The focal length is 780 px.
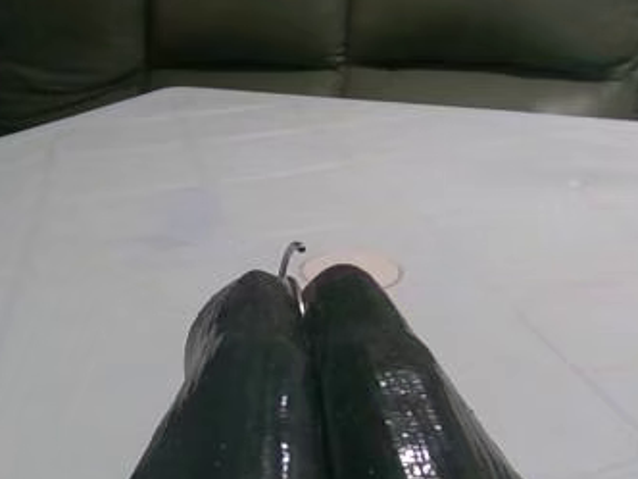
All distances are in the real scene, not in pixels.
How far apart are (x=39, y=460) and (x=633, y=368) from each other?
0.720ft

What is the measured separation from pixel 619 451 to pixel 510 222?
0.208 m

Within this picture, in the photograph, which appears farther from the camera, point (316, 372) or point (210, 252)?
point (210, 252)

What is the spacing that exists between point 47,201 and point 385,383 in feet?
1.511

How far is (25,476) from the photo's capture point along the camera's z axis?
235 mm

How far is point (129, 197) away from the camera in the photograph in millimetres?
495

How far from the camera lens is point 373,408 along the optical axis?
0.067 meters

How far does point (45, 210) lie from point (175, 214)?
8.4 centimetres

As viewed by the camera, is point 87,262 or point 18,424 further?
point 87,262

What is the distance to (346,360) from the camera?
74 millimetres

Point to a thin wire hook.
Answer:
(285, 262)

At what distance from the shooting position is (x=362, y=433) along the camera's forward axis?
66mm

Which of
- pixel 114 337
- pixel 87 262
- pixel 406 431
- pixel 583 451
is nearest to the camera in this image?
pixel 406 431

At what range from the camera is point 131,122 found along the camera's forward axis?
0.711 metres

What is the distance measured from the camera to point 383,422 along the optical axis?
66 millimetres

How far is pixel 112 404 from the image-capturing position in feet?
0.899

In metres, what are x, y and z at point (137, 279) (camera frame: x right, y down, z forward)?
(-0.089, 0.020, 0.375)

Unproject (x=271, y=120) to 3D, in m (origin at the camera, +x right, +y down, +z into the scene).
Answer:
(-0.044, -0.108, 0.716)
